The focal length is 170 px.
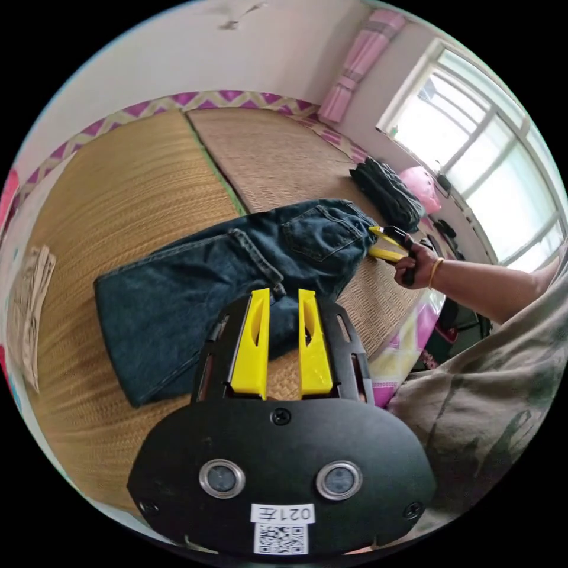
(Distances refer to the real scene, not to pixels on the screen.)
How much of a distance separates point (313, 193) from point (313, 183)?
91mm

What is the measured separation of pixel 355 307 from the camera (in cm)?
44.2

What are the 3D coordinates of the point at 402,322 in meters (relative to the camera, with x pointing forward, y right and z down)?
(0.487, 0.405, 0.114)

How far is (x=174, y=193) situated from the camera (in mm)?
404

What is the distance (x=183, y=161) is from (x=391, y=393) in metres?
1.101

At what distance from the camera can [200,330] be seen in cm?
28.9

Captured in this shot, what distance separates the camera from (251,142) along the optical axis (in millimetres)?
692

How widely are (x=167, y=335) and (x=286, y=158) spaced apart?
89.4 centimetres

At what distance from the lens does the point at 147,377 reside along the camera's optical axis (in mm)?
220

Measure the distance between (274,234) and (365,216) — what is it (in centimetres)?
36.6

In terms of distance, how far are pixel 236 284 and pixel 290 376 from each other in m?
0.222

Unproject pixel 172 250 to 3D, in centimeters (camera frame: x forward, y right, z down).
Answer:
(32.1, -25.4, -8.7)

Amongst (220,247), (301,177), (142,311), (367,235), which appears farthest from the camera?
(301,177)

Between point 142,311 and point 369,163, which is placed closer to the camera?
point 142,311

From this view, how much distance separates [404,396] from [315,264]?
0.454m

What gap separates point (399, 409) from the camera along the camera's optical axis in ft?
0.997

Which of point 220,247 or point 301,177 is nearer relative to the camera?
point 220,247

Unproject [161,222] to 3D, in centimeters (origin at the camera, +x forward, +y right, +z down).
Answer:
(35.6, -33.1, -17.8)

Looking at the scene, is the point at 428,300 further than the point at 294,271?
Yes

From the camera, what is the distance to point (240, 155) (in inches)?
23.48

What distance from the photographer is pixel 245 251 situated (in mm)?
375

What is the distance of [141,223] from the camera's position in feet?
1.102

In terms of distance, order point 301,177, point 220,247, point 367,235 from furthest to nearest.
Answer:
point 301,177, point 367,235, point 220,247
